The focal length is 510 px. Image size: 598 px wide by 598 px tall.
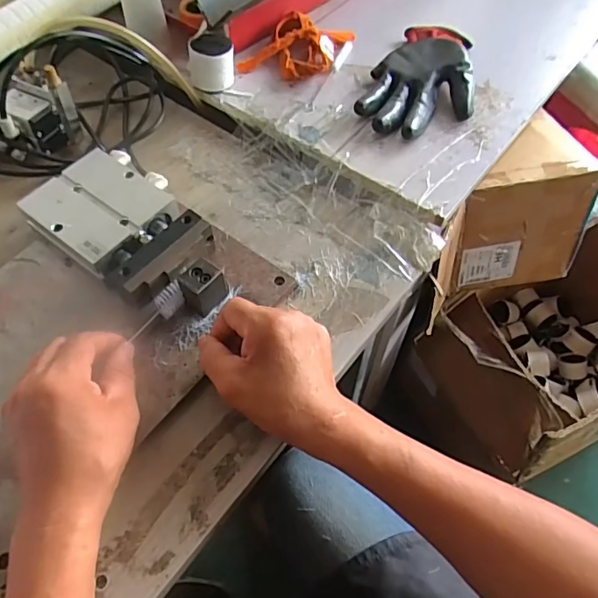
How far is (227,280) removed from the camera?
1.532 feet

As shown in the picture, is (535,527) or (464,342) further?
(464,342)

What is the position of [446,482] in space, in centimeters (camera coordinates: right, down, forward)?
(9.8, 12.1, 33.5)

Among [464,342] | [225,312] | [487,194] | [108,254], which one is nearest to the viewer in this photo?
[225,312]

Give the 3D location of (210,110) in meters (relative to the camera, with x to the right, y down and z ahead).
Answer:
(-0.104, -0.223, 0.602)

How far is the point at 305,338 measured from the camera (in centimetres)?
37.7

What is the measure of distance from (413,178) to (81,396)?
0.37 meters

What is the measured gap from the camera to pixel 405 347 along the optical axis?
1.02 metres

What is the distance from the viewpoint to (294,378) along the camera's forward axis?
35.6 cm

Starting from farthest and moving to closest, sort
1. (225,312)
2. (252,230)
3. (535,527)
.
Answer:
(252,230) > (225,312) > (535,527)

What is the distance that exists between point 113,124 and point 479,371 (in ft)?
2.18

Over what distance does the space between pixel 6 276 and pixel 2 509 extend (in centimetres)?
21.0

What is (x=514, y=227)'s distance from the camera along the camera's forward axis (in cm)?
76.3

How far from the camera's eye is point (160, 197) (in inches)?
18.50

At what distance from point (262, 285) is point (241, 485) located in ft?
0.57

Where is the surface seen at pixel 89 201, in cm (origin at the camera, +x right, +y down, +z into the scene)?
(-19.3, -9.0, 46.8)

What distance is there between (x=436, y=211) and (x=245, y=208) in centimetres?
19.3

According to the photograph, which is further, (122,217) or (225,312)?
(122,217)

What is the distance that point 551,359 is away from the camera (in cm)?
104.6

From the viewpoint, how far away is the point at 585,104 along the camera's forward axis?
104.8 centimetres

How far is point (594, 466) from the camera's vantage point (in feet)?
3.55

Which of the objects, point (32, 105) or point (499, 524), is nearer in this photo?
point (499, 524)
